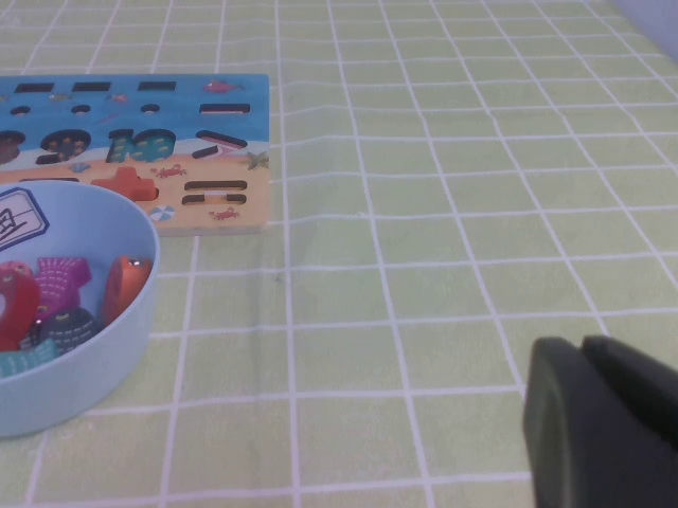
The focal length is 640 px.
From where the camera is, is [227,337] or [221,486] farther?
[227,337]

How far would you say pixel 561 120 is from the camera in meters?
0.457

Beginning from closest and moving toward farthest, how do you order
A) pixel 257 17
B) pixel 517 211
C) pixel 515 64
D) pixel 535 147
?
pixel 517 211
pixel 535 147
pixel 515 64
pixel 257 17

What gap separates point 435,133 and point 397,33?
0.176 metres

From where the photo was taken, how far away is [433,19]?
1.971ft

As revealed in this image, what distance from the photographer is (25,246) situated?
328mm

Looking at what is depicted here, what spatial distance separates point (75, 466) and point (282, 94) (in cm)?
32.2

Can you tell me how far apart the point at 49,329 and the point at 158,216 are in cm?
10.3

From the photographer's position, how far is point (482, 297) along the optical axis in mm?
323

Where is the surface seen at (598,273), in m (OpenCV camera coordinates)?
(0.139, 0.006, 0.334)

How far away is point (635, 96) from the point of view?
1.583 feet

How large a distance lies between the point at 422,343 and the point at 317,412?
6.2 centimetres

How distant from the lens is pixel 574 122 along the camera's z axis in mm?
455

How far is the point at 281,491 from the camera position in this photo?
0.247m

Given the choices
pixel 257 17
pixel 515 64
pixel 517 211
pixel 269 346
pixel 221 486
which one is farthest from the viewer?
pixel 257 17

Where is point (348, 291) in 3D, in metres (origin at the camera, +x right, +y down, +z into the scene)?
(0.009, 0.016, 0.329)

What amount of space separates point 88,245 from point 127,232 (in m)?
0.029

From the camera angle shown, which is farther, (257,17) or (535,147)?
(257,17)

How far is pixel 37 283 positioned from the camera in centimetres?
30.9

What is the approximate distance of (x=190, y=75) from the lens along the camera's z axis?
1.627 feet

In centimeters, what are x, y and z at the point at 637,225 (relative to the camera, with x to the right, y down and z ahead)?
(17.3, -2.0, 36.5)

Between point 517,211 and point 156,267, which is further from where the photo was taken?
point 517,211

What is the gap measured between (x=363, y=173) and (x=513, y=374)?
0.176 metres
